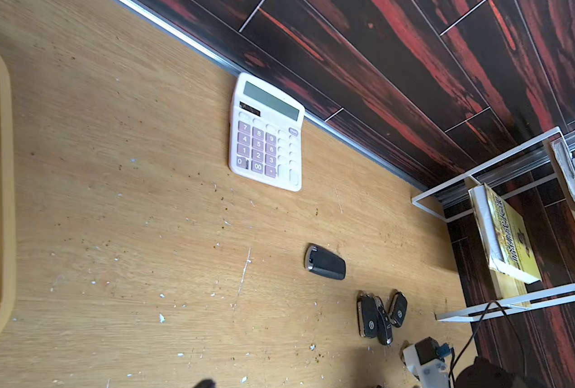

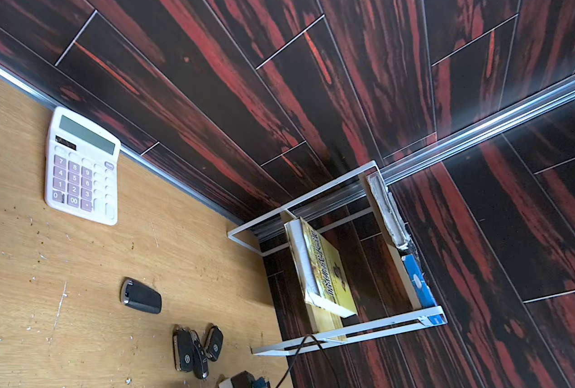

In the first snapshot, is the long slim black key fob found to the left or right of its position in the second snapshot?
right

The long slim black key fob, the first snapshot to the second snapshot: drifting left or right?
left

